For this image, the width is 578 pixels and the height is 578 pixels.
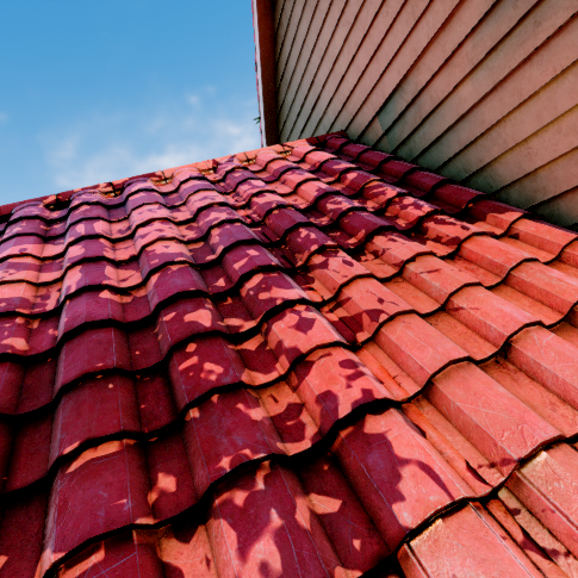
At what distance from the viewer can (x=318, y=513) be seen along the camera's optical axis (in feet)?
4.77

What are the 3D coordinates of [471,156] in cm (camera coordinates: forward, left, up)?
(339, -167, 121)

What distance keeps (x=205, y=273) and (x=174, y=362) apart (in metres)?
0.91

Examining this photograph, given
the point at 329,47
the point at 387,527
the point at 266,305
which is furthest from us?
the point at 329,47

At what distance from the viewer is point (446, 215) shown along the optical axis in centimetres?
306

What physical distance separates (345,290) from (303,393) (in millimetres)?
800

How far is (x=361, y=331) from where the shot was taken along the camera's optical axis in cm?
216

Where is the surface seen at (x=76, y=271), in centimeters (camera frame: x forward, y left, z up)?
(287, 156, 14)

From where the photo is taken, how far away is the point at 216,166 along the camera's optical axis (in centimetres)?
462

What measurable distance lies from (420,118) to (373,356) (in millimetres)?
2889

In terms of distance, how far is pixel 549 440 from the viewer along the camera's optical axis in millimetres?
1489

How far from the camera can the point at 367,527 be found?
1.39 metres

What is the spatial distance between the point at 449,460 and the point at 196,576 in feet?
3.37

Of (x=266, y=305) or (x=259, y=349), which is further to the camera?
(x=266, y=305)

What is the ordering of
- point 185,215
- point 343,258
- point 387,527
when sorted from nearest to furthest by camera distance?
point 387,527, point 343,258, point 185,215

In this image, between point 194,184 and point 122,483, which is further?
point 194,184

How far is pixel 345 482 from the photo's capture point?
1.54m

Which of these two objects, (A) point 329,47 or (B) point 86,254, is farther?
(A) point 329,47

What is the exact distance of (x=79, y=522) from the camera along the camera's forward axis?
1433 millimetres

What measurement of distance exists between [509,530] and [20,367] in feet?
8.12

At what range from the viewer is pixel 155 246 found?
305cm

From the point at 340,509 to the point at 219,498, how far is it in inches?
18.0

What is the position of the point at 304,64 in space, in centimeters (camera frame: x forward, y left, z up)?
(556, -24, 335)
